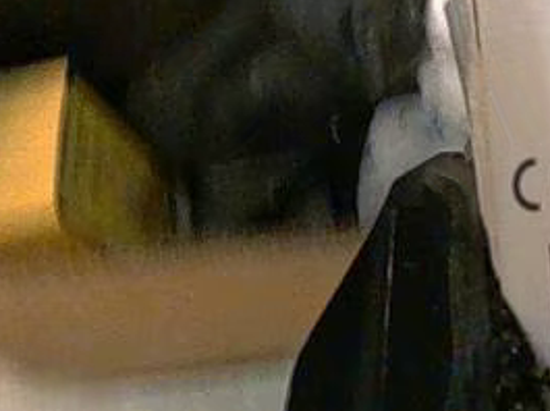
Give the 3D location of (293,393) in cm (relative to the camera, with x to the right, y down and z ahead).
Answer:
(0.2, 1.4, 6.4)

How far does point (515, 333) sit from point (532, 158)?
0.045ft

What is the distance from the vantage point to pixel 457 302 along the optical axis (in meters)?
0.07

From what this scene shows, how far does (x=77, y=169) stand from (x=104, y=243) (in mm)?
46

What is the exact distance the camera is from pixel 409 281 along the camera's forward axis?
68mm

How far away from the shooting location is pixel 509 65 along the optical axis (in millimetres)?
62

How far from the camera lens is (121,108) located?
493mm

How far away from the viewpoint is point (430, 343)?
63mm

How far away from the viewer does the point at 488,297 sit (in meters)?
0.07

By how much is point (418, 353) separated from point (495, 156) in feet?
0.05

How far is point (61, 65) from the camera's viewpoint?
431 mm

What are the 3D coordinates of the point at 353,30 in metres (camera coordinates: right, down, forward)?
(0.039, -0.088, 0.419)

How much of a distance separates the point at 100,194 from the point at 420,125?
0.17 metres

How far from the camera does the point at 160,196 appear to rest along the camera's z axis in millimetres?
537

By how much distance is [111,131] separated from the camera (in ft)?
1.55

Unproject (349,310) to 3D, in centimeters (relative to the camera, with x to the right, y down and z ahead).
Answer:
(0.6, 0.8, 6.7)
